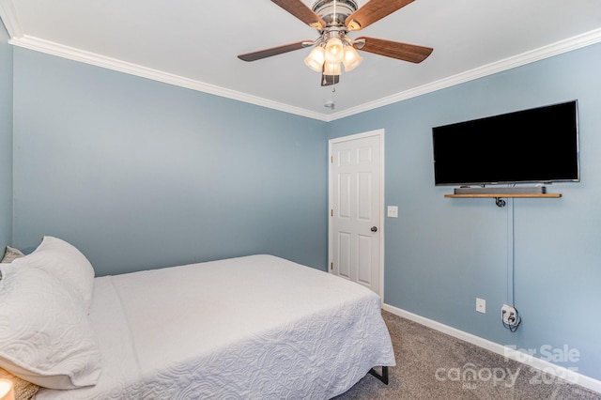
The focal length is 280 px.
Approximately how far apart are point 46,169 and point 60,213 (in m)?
0.35

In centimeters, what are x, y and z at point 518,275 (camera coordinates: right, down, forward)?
(178, 62, 224)

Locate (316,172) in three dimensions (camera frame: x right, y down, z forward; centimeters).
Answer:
(23, -38, 381)

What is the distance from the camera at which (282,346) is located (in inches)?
56.1

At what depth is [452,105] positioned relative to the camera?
8.65ft

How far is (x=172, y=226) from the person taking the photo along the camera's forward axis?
2.66m

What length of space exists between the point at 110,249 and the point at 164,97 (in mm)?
1467

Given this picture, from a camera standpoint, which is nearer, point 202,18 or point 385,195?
point 202,18

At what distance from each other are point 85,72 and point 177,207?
1316 mm

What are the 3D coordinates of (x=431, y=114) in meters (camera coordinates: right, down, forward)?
(1.33, -0.87, 2.79)

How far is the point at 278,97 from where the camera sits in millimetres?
3182

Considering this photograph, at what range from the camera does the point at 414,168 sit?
9.65 feet

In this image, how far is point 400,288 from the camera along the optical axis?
3086 mm

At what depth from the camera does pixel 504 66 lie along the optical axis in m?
2.27

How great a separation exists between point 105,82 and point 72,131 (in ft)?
1.65

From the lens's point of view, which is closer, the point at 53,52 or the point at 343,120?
the point at 53,52

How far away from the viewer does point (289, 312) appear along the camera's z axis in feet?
5.21

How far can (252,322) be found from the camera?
1466 mm

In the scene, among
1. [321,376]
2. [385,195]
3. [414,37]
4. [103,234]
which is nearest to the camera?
[321,376]

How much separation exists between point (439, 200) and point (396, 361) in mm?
1530

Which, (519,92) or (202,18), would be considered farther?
(519,92)

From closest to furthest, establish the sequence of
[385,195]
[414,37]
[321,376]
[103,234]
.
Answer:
[321,376] → [414,37] → [103,234] → [385,195]

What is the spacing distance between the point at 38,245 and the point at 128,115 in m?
1.24
